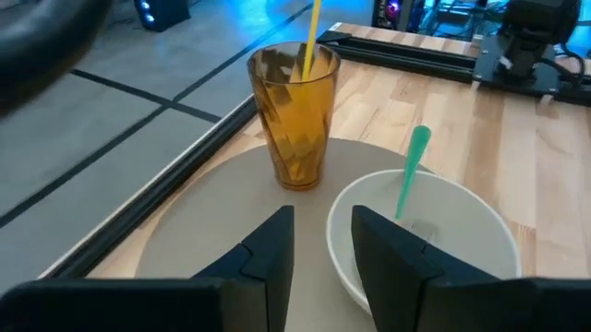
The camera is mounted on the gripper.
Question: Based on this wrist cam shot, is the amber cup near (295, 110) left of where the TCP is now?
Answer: Yes.

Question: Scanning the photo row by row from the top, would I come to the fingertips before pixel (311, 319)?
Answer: Yes.

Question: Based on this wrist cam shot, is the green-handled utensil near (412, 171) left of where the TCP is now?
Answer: No.

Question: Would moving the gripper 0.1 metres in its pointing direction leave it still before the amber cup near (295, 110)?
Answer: Yes.

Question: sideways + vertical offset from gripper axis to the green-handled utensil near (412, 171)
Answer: 10.4 centimetres to the right, then 4.8 centimetres down.

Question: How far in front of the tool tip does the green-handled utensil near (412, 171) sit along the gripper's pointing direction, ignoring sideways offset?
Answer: Around 18.3 centimetres.

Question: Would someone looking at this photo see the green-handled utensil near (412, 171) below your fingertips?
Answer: No.

